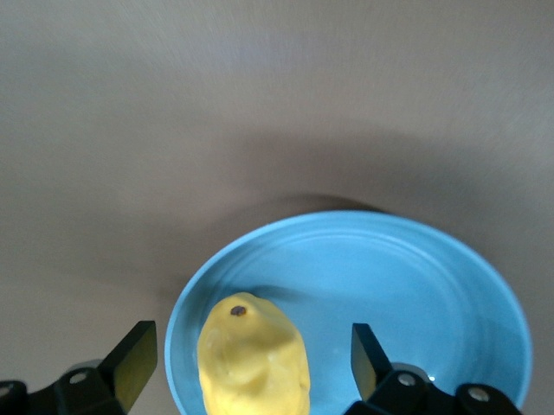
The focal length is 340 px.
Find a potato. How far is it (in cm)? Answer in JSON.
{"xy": [254, 356], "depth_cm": 14.8}
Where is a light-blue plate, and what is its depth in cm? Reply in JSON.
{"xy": [415, 285], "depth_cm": 18.6}
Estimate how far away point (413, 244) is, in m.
0.174
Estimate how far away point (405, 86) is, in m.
0.163
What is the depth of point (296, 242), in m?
0.180
